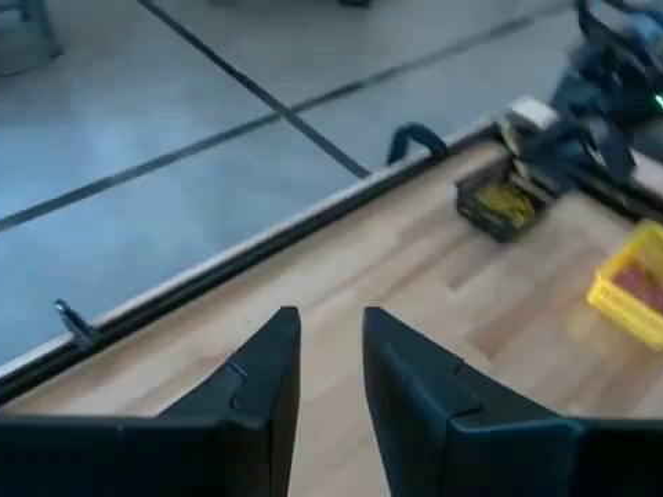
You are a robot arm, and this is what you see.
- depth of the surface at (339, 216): 66 centimetres.
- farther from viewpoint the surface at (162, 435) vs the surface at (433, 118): The surface at (433, 118).
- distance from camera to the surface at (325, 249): 62 centimetres.
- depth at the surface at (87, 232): 169 centimetres.
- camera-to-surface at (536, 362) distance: 54 centimetres.
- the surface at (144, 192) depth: 187 centimetres.
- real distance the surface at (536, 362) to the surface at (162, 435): 58 centimetres.
